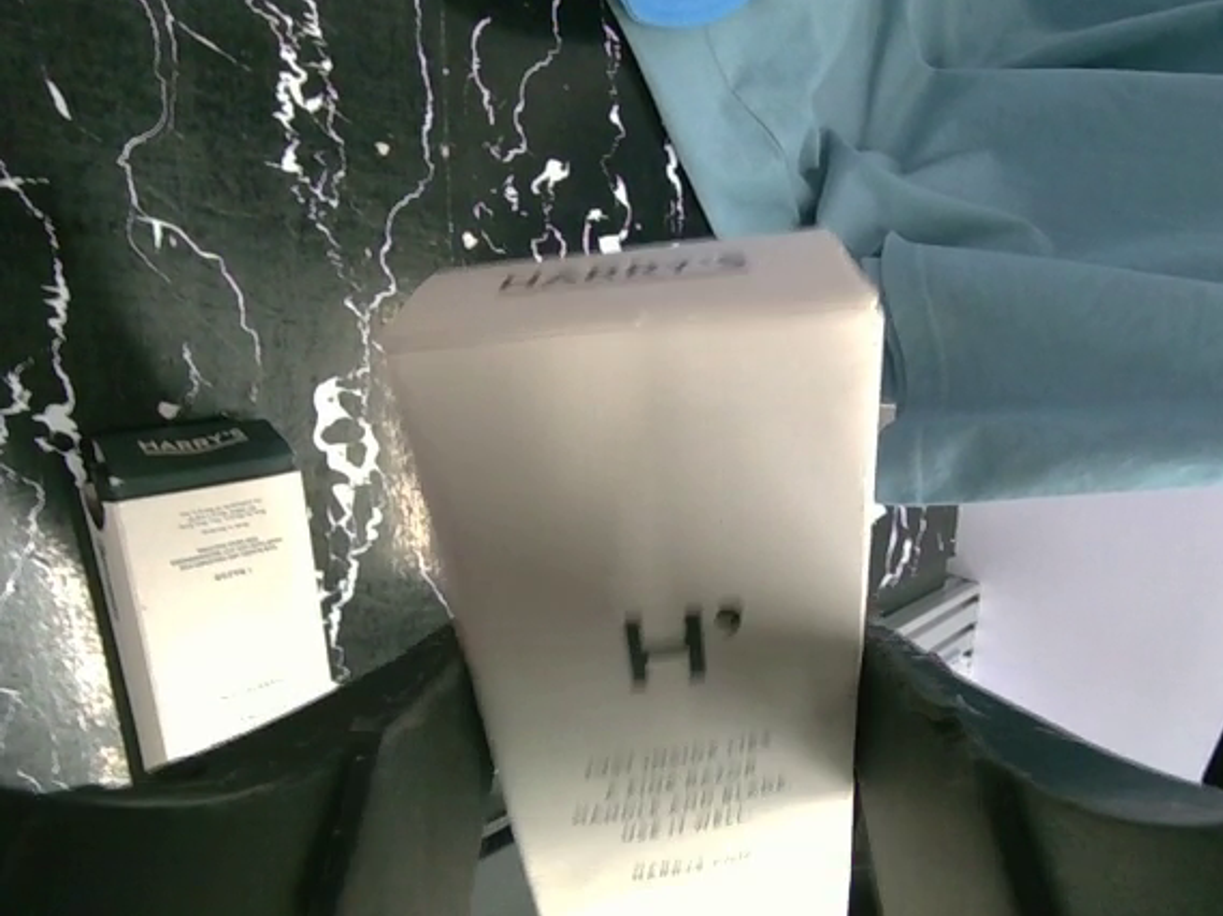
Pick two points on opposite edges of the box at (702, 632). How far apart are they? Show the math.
Actual size ≈ 5.3 cm
Edge pixels: (466, 657), (862, 616)
Apparent size = √((862 - 466)² + (657 - 616)²) = 398 px
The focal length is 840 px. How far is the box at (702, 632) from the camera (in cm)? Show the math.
Depth = focal length × actual size / apparent size = 840 × 5.3 / 398 = 11.2 cm
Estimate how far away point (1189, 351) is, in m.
0.358
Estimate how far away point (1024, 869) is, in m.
0.073
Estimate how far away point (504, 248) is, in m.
0.366
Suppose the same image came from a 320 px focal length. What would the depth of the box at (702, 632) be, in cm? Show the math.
Depth = focal length × actual size / apparent size = 320 × 5.3 / 398 = 4.3 cm
